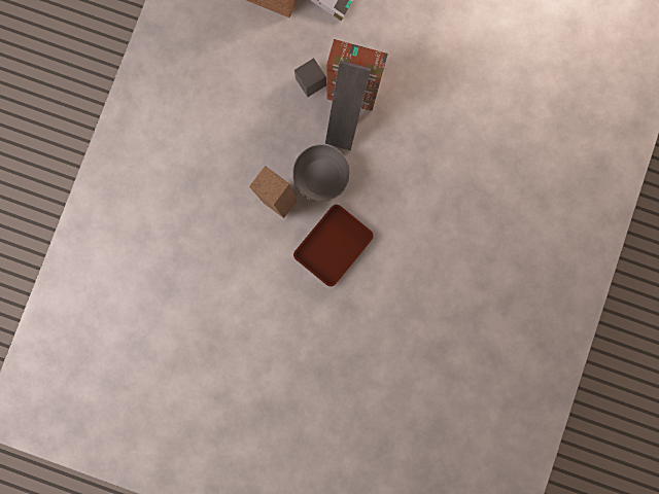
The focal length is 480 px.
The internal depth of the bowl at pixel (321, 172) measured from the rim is 4.4 cm.
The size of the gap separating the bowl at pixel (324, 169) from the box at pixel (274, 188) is 1.4 cm.
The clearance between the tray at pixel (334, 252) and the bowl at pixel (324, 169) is 1.5 cm.
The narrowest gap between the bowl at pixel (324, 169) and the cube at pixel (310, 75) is 11.9 cm.
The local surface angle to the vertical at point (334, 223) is 90 degrees.
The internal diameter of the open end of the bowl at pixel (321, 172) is 11.3 cm.
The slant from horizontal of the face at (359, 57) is 0 degrees.
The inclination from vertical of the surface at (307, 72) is 90 degrees.
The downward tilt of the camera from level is 87 degrees.
